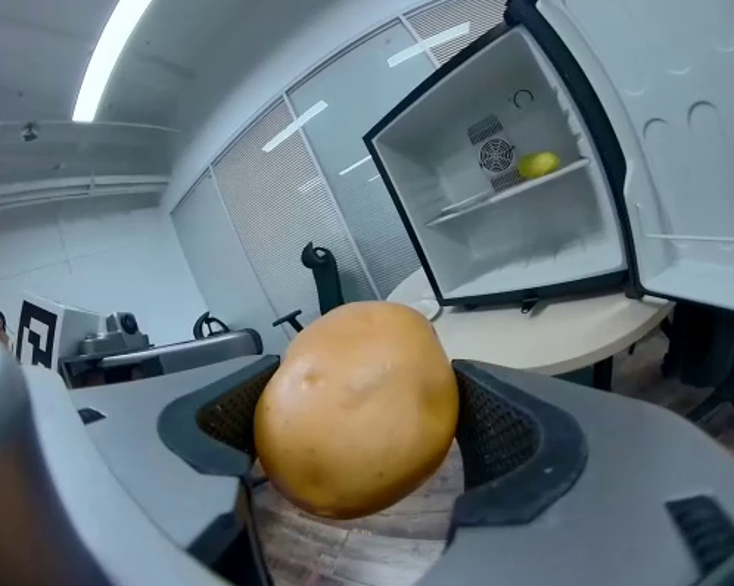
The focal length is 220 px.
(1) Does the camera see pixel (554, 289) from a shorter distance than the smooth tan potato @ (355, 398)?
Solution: no
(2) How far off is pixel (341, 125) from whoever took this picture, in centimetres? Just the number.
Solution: 130
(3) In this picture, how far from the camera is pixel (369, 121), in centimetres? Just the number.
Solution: 124
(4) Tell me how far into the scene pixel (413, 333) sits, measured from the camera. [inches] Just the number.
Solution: 3
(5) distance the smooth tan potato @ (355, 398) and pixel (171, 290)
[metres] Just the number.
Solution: 3.19
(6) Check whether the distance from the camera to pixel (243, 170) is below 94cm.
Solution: no
